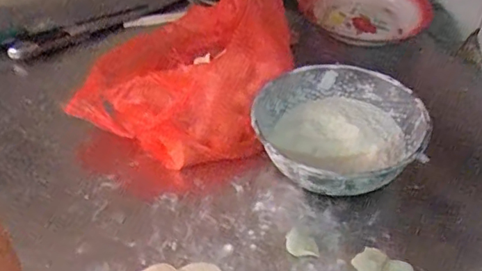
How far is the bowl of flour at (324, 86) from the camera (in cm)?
70.0
